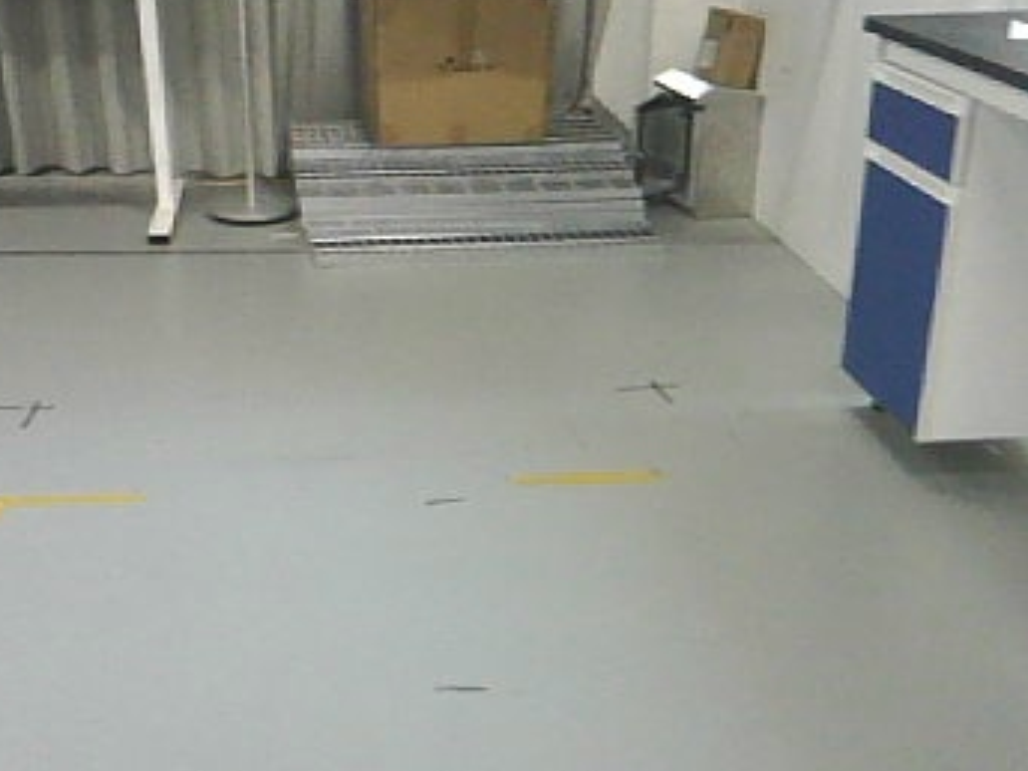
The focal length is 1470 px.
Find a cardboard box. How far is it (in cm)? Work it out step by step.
Location: (455, 25)
Edge pixels: (361, 26), (552, 20)
Apparent span = sqrt((552 - 361)**2 + (26 - 20)**2) = 191 px
True span ~ 52.5 cm
Depth = focal length * true span / apparent span = 1470 * 52.5 / 191 = 404.1 cm
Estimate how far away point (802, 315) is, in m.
3.468
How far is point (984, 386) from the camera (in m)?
2.518
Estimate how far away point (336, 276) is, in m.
3.761
